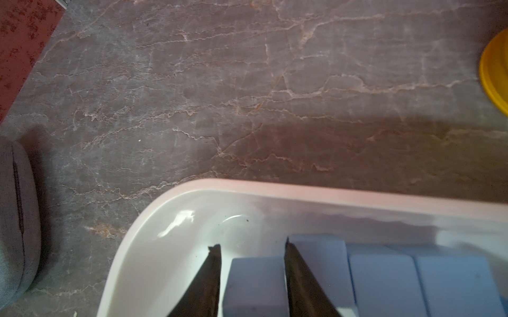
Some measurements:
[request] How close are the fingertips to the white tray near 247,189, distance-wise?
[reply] 3.9 cm
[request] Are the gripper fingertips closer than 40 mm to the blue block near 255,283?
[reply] Yes
